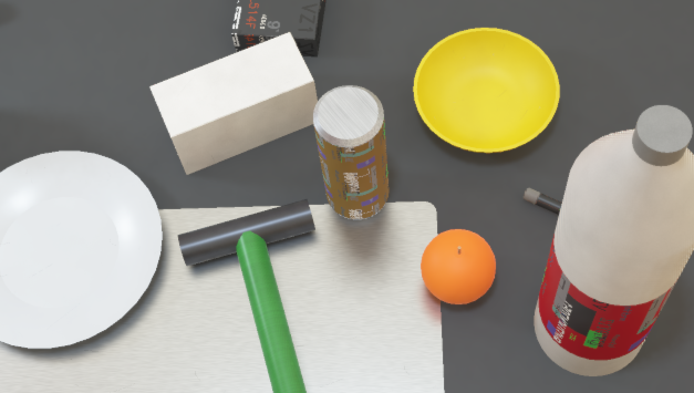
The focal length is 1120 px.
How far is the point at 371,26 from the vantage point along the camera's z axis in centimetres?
102.6

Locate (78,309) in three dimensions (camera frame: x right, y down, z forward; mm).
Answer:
(-218, 92, 910)

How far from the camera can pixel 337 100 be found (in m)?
0.83

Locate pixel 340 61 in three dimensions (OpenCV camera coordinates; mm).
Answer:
(-6, -122, 1011)

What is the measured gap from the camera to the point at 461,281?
2.811 ft

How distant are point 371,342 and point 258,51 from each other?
261 mm

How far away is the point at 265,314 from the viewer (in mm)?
879

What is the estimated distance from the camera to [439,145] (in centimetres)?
96.6

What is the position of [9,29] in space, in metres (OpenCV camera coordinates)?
(-0.314, -0.155, 1.049)

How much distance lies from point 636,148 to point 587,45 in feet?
1.33

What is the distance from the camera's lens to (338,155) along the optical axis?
2.745 ft

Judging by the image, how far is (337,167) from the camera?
85.6cm

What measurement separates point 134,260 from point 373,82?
26.3 centimetres

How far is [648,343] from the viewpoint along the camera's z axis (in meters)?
0.88

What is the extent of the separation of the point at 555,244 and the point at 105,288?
1.250ft

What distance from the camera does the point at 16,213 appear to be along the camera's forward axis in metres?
0.96
